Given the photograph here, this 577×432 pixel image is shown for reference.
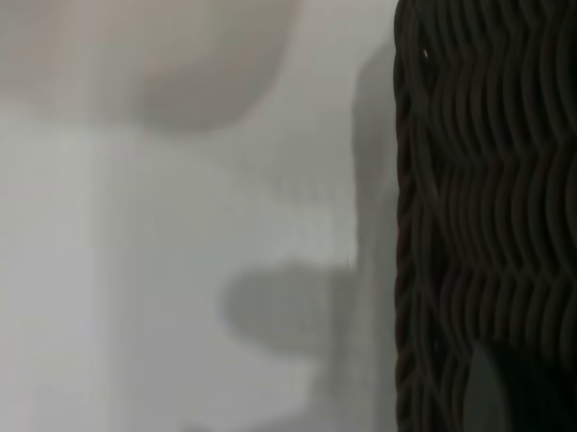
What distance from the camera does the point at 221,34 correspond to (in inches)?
10.46

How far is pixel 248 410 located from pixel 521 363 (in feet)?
0.50

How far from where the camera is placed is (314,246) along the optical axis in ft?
0.83

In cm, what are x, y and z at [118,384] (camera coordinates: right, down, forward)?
(-6.6, 6.6, 25.3)

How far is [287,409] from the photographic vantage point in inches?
9.73

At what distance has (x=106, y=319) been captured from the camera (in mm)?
257

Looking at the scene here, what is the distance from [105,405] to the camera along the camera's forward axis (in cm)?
25.3

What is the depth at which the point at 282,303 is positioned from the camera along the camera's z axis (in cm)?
25.2

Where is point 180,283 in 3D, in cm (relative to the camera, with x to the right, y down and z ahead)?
(-4.2, 2.7, 25.6)

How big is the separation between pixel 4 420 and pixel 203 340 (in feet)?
0.27

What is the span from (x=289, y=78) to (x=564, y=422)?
0.623 ft

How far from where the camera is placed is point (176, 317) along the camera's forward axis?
0.835ft

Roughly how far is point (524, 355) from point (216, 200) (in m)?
0.16

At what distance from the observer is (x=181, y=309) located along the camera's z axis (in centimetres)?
25.5

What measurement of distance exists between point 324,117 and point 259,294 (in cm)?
7.4

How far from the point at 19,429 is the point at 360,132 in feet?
0.57

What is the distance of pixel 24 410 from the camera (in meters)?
0.25

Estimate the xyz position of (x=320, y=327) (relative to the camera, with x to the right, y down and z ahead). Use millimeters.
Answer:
(12, 43, 250)
